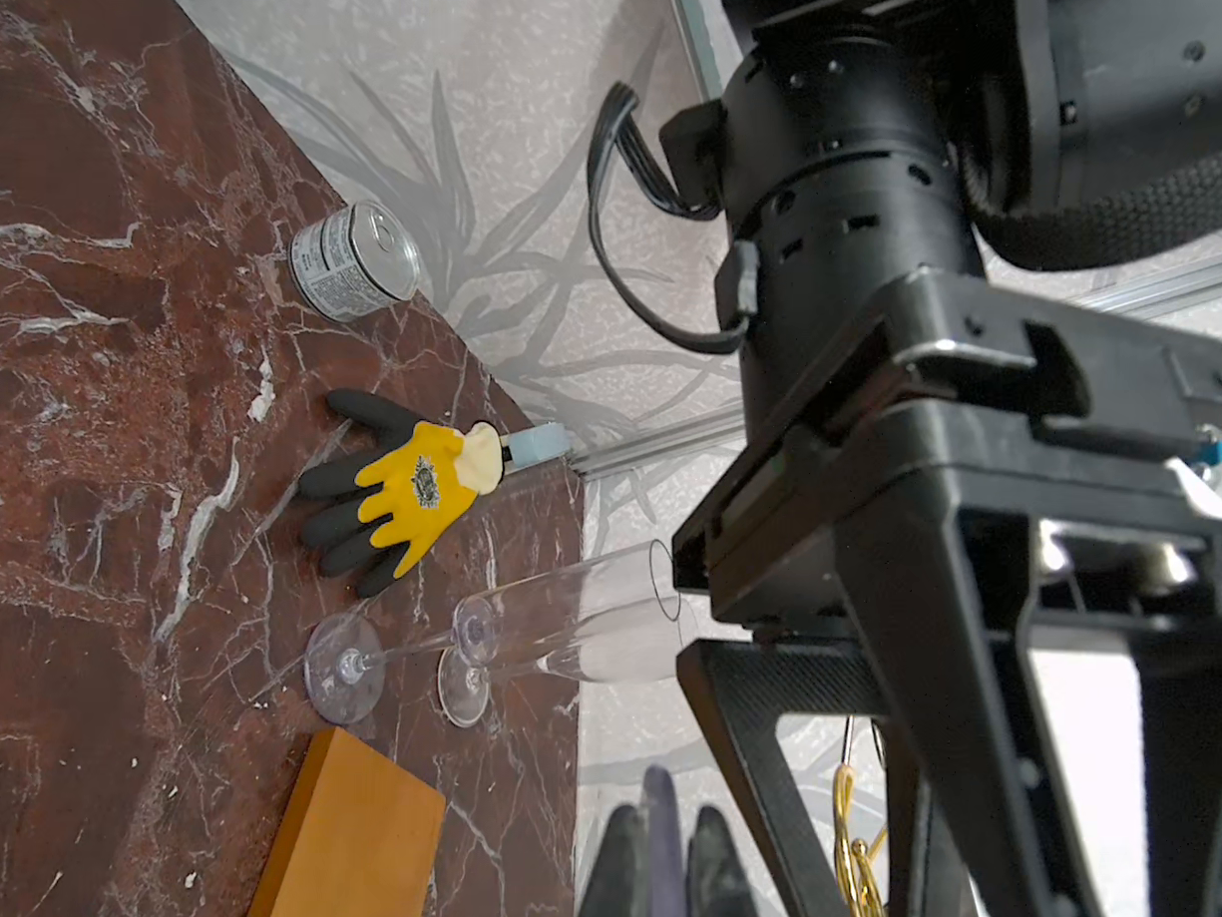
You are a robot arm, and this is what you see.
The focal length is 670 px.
Let's figure out how wide the small can is. Report lengths in inches. -> 3.7
